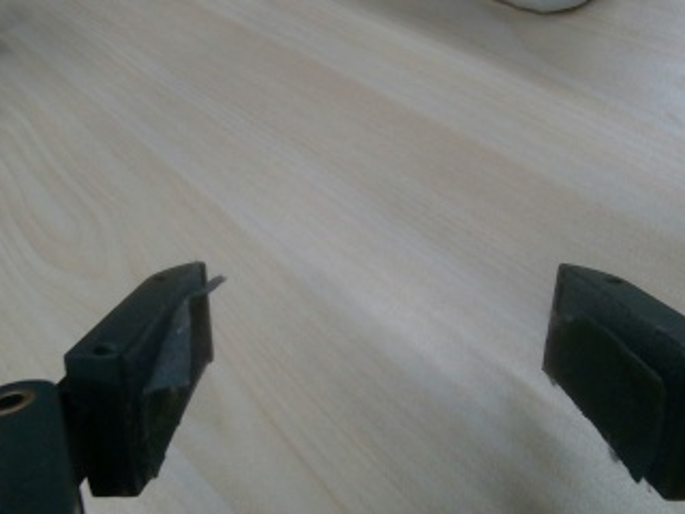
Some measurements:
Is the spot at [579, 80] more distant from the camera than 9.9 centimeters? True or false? true
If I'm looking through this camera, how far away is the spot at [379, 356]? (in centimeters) around 14.0 centimeters
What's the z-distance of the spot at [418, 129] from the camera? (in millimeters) around 182 millimeters
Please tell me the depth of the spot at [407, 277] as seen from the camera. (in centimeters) around 15.1 centimeters
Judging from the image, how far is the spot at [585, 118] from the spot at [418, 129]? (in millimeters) around 60 millimeters
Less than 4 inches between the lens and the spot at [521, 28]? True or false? false
